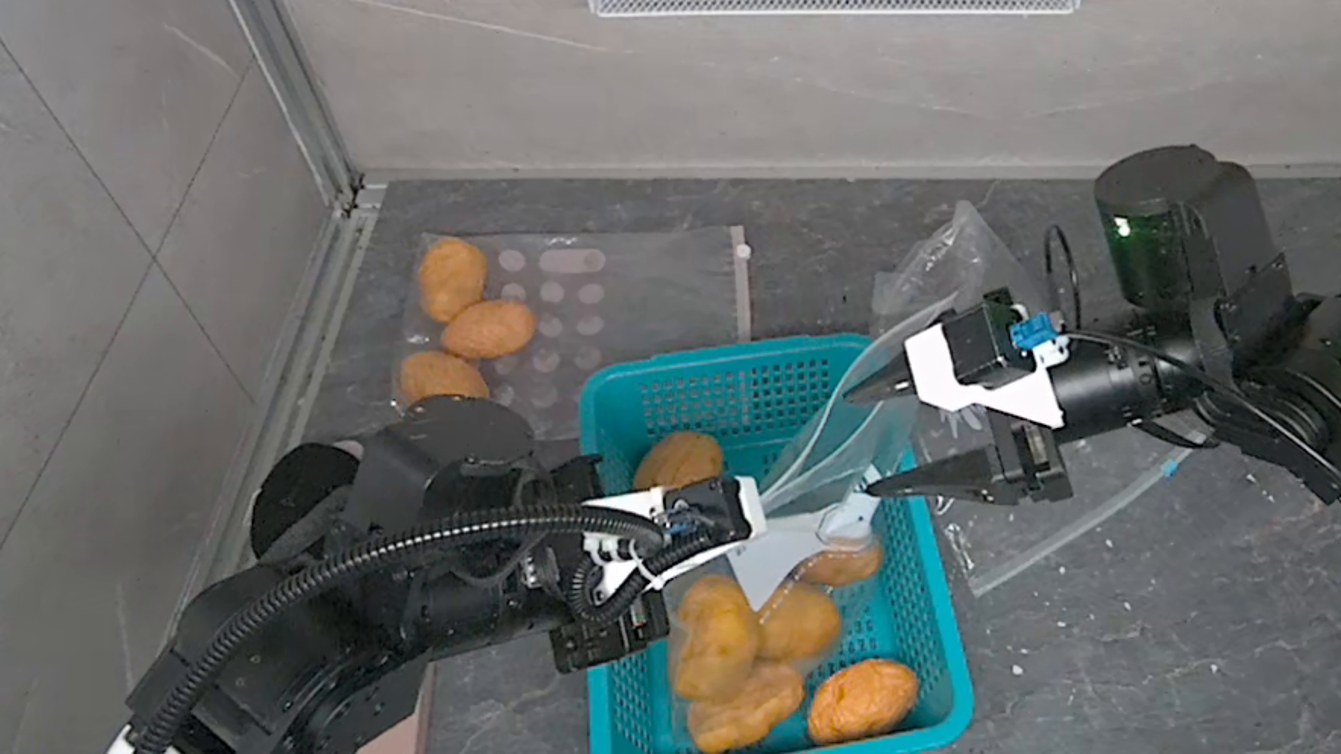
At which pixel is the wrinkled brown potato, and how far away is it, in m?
(454, 269), 1.085 m
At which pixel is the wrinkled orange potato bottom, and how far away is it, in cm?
(865, 700), 80.9 cm
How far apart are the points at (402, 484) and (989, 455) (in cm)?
26.4
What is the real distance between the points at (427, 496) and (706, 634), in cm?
39.5
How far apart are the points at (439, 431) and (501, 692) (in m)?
0.501
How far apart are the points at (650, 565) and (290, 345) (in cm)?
81.0
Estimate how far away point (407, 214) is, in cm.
120.6
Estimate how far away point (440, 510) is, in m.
0.460
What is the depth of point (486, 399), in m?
0.499
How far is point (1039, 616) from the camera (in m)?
0.917
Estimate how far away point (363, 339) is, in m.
1.101
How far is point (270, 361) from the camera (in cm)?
114.4
